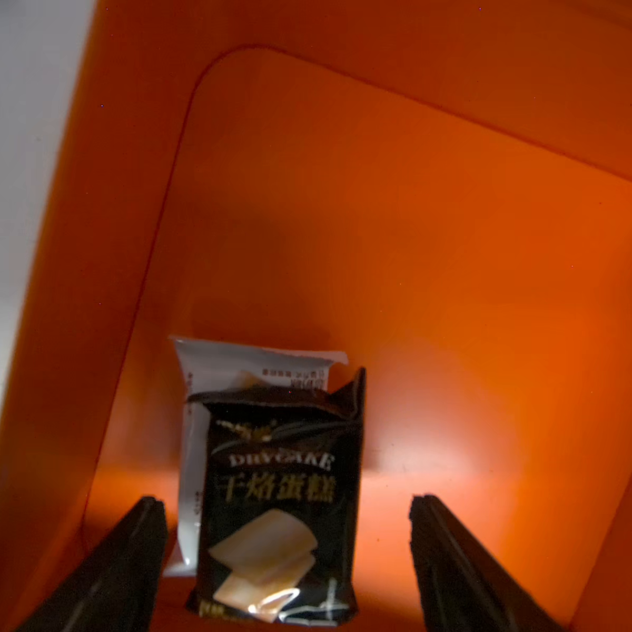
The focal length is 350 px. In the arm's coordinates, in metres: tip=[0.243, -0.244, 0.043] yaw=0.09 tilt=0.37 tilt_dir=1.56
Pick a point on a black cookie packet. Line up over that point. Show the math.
Black cookie packet: at (277, 509)
Where the gripper would land: (290, 510)
Offset right in the image ≈ -0.003 m
Offset up in the image ≈ 0.000 m
Image right, in the arm's axes = (cos(yaw), sin(yaw)) = (cos(0.09), sin(0.09)) = (0.996, 0.090)
Image up, in the arm's axes = (-sin(yaw), cos(yaw)) = (-0.090, 0.996)
Move = offset right × image right + offset up × image up = -0.003 × (0.996, 0.090) + 0.000 × (-0.090, 0.996) = (-0.003, 0.000) m
Goal = tip + move = (0.243, -0.244) + (-0.003, 0.000) = (0.240, -0.244) m
Distance to move = √((-0.003)² + 0.000²) = 0.003 m
Lined up to begin with (within 0.02 m)? 0.003 < 0.02, so yes
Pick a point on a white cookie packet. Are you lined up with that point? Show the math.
White cookie packet: at (210, 372)
Where the gripper would land: (290, 510)
Offset right in the image ≈ -0.023 m
Offset up in the image ≈ 0.032 m
Image right, in the arm's axes = (cos(yaw), sin(yaw)) = (cos(0.09), sin(0.09)) = (0.996, 0.090)
Image up, in the arm's axes = (-sin(yaw), cos(yaw)) = (-0.090, 0.996)
Move = offset right × image right + offset up × image up = -0.023 × (0.996, 0.090) + 0.032 × (-0.090, 0.996) = (-0.026, 0.030) m
Goal = tip + move = (0.243, -0.244) + (-0.026, 0.030) = (0.217, -0.214) m
Distance to move = √((-0.026)² + 0.030²) = 0.040 m
Lined up (within 0.02 m)? 0.040 ≥ 0.02, so no
